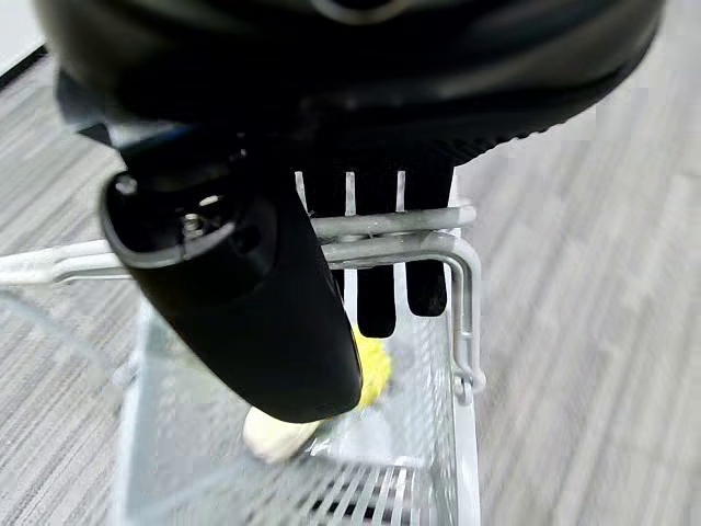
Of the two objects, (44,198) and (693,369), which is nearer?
(693,369)

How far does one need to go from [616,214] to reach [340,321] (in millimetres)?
843

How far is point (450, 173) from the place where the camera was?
3.58 inches

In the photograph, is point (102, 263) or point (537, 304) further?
point (537, 304)

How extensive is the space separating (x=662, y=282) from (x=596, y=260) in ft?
0.37

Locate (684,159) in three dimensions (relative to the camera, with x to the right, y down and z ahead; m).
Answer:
(0.743, -0.254, 0.721)

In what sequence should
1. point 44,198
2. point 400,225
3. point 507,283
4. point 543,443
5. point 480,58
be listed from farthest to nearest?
point 44,198 → point 507,283 → point 543,443 → point 400,225 → point 480,58

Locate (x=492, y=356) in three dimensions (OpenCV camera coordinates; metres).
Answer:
(0.260, 0.151, 0.599)

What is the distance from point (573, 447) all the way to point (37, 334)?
114.5 centimetres

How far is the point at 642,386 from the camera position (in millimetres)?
543

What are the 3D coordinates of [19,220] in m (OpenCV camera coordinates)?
(-0.993, -0.159, 0.986)

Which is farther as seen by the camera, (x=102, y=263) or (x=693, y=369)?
(x=693, y=369)

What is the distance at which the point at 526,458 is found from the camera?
52.5 centimetres

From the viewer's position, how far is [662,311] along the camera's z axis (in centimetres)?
58.7

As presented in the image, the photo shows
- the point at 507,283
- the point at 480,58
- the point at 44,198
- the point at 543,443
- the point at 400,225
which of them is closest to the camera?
the point at 480,58

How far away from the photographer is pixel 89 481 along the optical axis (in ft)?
2.06

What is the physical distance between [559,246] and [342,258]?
720 millimetres

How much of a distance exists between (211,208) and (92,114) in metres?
0.03

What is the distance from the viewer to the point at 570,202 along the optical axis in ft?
2.35

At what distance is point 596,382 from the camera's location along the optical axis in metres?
0.56

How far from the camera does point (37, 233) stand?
94.5cm

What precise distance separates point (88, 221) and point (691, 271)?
1.42 m

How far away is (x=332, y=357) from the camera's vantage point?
0.07 m
